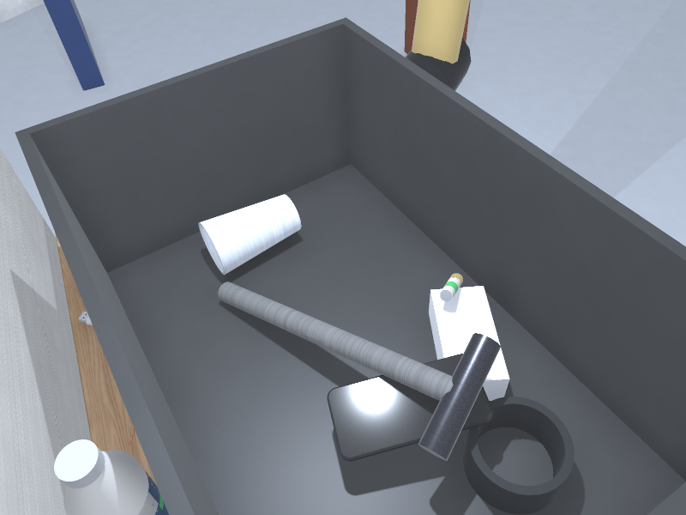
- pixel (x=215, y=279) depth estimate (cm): 72.1
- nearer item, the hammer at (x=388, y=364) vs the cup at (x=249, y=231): hammer
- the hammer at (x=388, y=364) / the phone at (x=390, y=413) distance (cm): 4.5
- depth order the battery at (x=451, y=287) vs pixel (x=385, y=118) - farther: pixel (x=385, y=118)
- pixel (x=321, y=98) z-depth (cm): 75.1
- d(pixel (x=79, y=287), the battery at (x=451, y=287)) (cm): 35.7
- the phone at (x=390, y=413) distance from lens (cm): 52.8
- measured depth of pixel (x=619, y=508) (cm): 51.2
